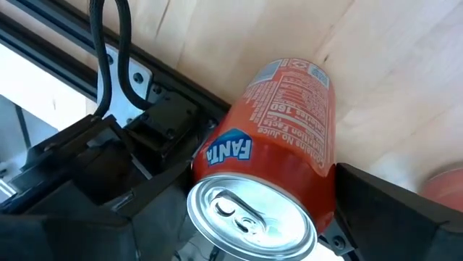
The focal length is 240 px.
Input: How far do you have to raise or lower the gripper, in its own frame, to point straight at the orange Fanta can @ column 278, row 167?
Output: up by 0.6 in
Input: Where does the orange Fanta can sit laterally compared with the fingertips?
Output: right by 0.2 in
